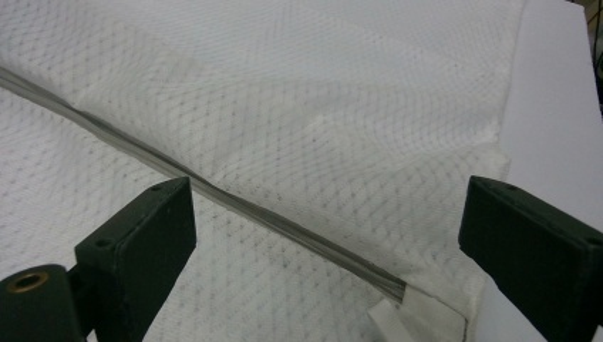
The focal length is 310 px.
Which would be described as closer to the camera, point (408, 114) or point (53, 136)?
point (53, 136)

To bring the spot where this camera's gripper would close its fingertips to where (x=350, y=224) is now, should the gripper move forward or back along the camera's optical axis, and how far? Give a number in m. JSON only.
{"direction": "forward", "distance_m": 0.022}

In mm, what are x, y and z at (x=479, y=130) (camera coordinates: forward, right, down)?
(204, 119, -27)

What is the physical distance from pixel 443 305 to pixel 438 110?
13.4 cm

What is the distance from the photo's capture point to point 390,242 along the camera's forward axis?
13.1 cm

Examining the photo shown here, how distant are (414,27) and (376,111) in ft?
0.400

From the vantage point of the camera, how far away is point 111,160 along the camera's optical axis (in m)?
0.160

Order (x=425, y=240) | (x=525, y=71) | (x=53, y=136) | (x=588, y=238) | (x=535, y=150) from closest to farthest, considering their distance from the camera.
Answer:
(x=588, y=238)
(x=425, y=240)
(x=53, y=136)
(x=535, y=150)
(x=525, y=71)

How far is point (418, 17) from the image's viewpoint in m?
0.281

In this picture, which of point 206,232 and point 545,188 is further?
point 545,188

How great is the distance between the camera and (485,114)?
21.4 cm

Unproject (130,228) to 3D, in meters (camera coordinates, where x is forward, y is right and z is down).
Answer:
(0.065, -0.036, 0.012)

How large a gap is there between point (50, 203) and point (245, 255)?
0.096m

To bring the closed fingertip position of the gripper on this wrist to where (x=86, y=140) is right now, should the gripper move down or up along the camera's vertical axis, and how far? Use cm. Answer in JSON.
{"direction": "up", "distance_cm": 2.3}

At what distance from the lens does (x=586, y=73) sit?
0.261m

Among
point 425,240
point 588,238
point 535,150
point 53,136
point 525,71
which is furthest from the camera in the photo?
point 525,71

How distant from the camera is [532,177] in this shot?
0.188 meters

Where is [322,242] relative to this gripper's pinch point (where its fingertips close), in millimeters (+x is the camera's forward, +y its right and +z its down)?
(30, 1, 27)

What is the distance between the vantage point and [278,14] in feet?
0.849

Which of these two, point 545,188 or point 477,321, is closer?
point 477,321

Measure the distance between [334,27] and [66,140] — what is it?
0.680 ft

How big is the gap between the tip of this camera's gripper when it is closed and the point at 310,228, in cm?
3.4

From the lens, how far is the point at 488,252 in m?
0.077

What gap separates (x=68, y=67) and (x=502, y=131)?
272 mm

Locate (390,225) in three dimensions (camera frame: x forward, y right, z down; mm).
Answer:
(133, 39, 24)

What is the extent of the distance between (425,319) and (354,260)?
36 millimetres

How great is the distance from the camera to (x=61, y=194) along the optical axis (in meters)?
0.148
